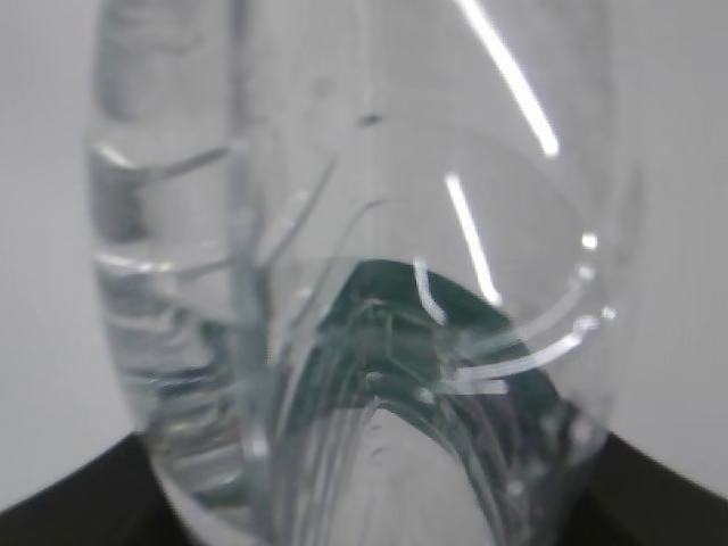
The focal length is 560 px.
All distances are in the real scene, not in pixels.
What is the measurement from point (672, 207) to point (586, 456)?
0.286 m

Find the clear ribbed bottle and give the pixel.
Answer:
(365,284)

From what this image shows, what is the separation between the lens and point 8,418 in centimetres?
38.3

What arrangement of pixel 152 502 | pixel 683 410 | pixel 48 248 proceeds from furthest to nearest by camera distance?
pixel 48 248 > pixel 683 410 > pixel 152 502

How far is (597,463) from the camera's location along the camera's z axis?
7.7cm

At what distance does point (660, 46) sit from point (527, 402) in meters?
0.313

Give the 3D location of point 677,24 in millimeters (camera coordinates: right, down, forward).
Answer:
(179, -132, 324)

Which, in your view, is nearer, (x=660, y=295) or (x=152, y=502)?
(x=152, y=502)

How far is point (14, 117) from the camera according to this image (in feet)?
1.204

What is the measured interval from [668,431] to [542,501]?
27.8 cm

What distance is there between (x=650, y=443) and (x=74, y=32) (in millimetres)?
476

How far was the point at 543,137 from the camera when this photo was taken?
1.167 ft

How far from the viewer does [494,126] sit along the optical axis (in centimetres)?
35.7

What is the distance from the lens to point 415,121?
0.359m

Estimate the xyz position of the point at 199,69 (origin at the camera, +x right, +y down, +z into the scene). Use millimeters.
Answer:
(-110, -121, 371)

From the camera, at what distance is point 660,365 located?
0.319 m

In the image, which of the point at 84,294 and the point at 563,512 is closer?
the point at 563,512

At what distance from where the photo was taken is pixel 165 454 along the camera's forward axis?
81mm
